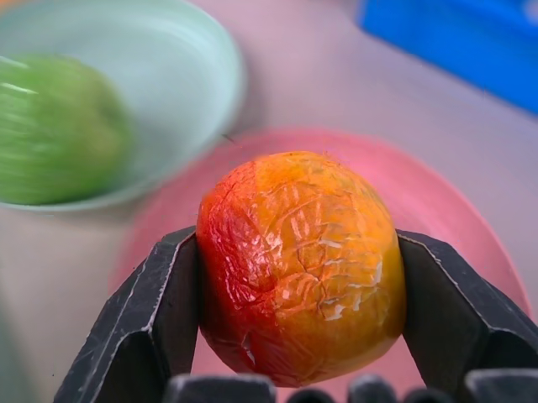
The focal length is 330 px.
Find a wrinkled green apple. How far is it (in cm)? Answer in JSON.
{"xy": [65, 138], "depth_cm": 13.8}
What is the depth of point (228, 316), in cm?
7.8
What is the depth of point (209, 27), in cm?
23.9
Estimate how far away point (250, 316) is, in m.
0.07
